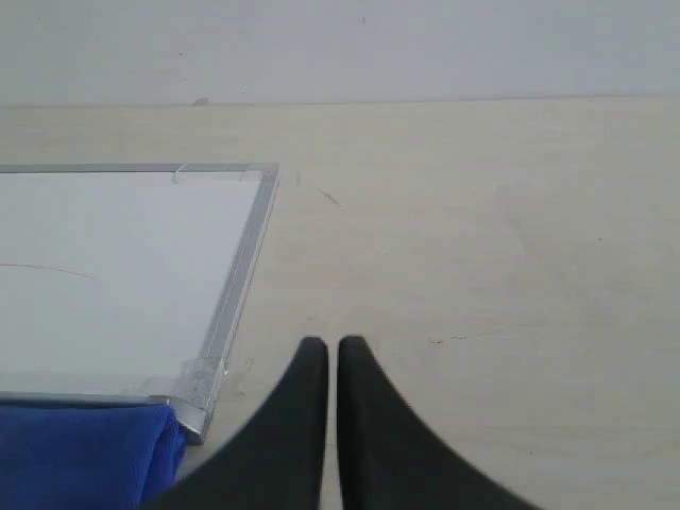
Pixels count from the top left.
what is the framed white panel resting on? It's lying on the light wooden table.
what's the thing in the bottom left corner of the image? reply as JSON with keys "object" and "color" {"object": "cloth", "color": "blue"}
Pick the nearer of the blue cloth located at x=80, y=458 and the surface at x=670, y=200. Reply in plain English. In the depth comparison of the blue cloth located at x=80, y=458 and the surface at x=670, y=200, the closer one is the blue cloth located at x=80, y=458.
distance from camera to the whiteboard located at x=106, y=276? Reply in plain English. From the lens, the whiteboard located at x=106, y=276 is about 16.3 inches away.
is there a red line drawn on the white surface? Yes, there's a thin red line on it.
